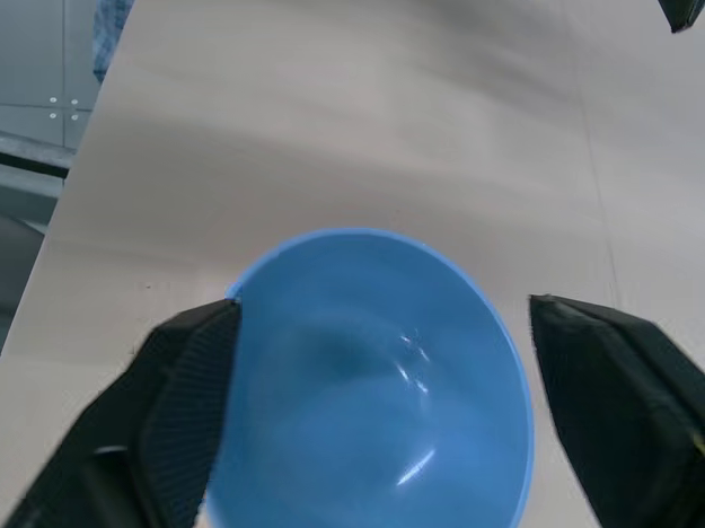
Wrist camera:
<question>What distance is the spot at pixel [78, 266] from the camera at?</question>
<answer>Around 21.3 centimeters.</answer>
<question>Estimate how far from the lens the spot at pixel [64, 322] is.</question>
<answer>Around 20.2 centimeters.</answer>
<question>Could you estimate how far the spot at pixel [319, 469] is from the camera?</question>
<answer>Around 19.5 centimeters.</answer>
<question>How far off is the spot at pixel [399, 445] from whoever took this picture?</question>
<answer>Around 20.9 centimeters.</answer>
<question>If I'm looking through this camera, how far away is the spot at pixel [128, 38]?</question>
<answer>Around 26.1 centimeters.</answer>
